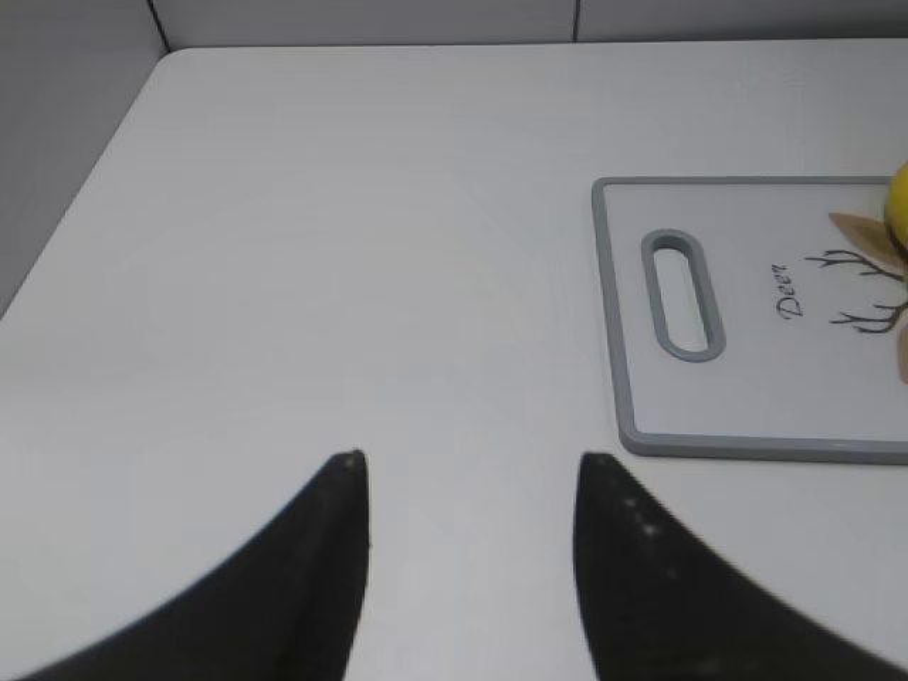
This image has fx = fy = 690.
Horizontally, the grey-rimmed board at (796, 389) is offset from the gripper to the right.
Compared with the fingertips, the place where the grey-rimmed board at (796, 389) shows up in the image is higher.
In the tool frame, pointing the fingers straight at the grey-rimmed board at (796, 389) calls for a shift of 18.5 cm right and 10.2 cm down.
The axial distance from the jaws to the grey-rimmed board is 25.3 cm.
